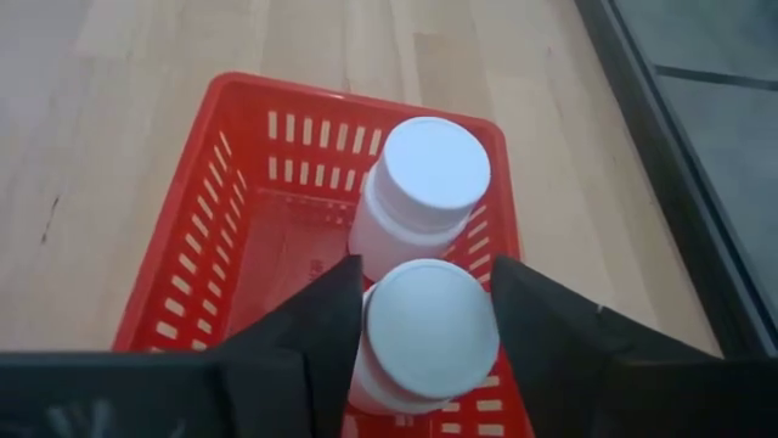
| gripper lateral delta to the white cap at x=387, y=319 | 1 cm to the left. |
